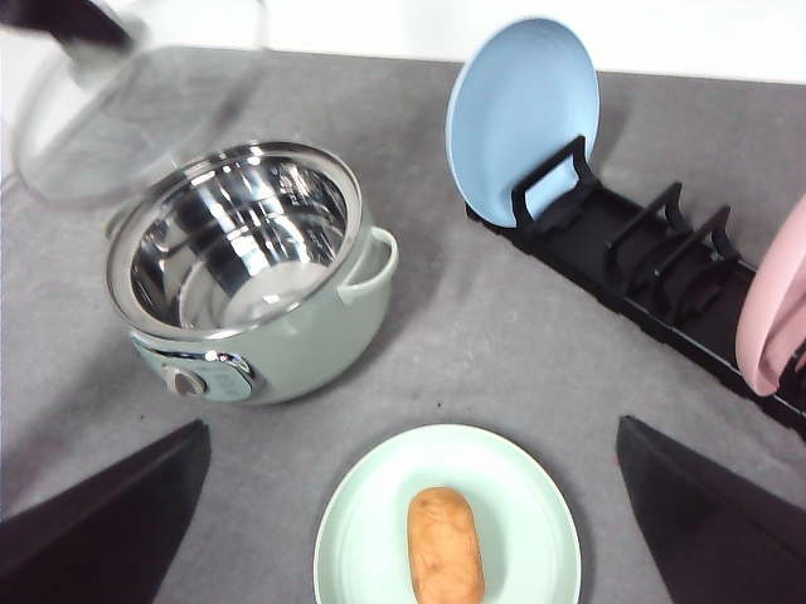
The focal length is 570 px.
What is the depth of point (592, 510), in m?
0.45
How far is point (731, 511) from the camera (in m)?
0.09
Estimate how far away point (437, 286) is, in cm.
60.6
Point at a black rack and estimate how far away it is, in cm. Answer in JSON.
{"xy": [675, 277], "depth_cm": 53.6}
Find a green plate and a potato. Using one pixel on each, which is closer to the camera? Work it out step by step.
Green plate: at (524, 525), depth: about 44.4 cm
Potato: at (443, 540), depth: about 40.4 cm
Comparison: 40.4 < 44.4
Closer: potato
